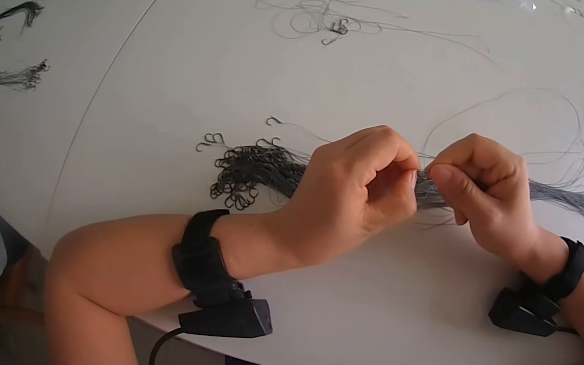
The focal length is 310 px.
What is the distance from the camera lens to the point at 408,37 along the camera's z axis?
0.32m

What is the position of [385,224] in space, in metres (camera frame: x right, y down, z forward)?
(0.059, 0.028, 0.195)

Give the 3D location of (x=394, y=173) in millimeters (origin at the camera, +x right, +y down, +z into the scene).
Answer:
(73, -6, 215)

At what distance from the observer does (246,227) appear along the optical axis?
0.699 ft

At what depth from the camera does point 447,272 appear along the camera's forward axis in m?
0.25

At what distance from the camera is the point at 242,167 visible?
0.930 ft

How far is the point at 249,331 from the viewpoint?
212 mm

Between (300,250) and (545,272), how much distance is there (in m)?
0.20

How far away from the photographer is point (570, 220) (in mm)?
241

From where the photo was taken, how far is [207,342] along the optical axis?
0.827 feet

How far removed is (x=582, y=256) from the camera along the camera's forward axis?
0.17 metres

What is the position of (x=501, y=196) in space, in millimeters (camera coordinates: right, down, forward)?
(145, 14, 184)

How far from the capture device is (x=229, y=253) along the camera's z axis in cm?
21.0
